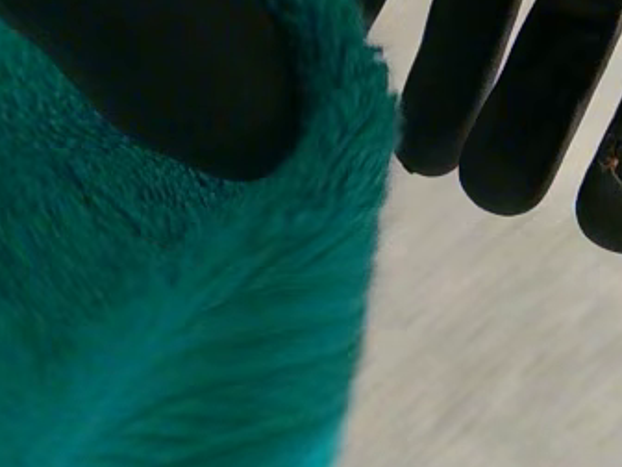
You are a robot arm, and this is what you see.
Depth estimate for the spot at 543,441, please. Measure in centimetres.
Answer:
About 34.7 centimetres from the camera.
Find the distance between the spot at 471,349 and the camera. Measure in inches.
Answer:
That's 14.1 inches.
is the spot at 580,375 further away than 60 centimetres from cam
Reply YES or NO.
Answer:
NO
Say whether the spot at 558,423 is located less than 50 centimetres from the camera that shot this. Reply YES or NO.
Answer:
YES
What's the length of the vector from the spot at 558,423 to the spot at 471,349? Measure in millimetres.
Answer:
Just about 55 millimetres.
